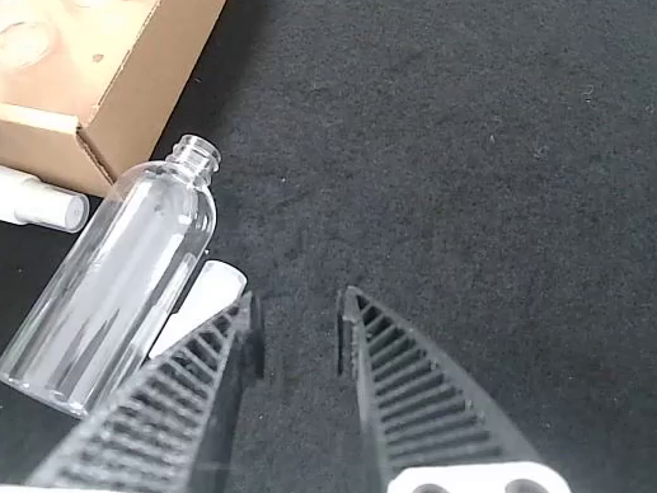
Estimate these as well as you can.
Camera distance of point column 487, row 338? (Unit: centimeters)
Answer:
20.0 cm
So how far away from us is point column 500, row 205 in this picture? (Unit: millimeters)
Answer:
221 mm
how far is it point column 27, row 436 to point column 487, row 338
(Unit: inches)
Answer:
6.3 in
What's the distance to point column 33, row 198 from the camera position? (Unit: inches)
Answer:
8.7 in
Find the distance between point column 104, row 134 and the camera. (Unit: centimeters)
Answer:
19.5 cm
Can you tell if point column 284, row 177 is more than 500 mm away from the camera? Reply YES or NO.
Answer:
NO
